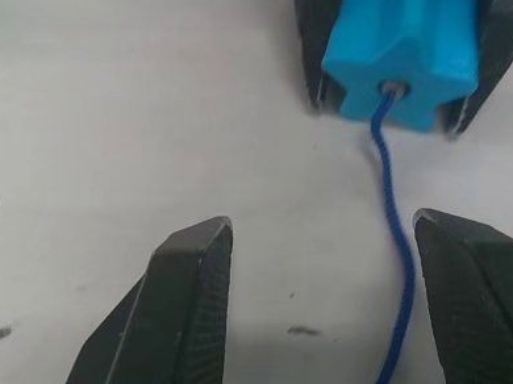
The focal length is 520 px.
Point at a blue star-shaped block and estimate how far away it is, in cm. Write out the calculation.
Position in the image: (405, 26)
Edge pixels: (335, 22), (477, 46)
Size in the image = √((477 - 335)² + (46 - 22)²) = 144 px
True size ≈ 3.1 cm
Depth = focal length × true size / size in the image = 520 × 3.1 / 144 = 11.2 cm
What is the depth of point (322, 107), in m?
0.127
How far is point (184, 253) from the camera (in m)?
0.074
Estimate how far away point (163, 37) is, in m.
0.140
